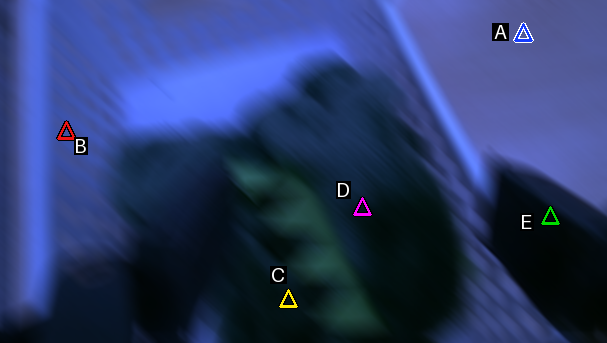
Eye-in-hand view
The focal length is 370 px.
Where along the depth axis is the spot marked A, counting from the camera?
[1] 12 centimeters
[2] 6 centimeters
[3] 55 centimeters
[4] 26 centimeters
4
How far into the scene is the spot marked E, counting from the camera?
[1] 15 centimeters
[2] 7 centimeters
2
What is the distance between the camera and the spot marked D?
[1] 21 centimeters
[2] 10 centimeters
2
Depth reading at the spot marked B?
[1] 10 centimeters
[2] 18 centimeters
2
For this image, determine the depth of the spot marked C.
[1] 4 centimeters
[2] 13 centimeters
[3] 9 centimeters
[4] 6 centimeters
2
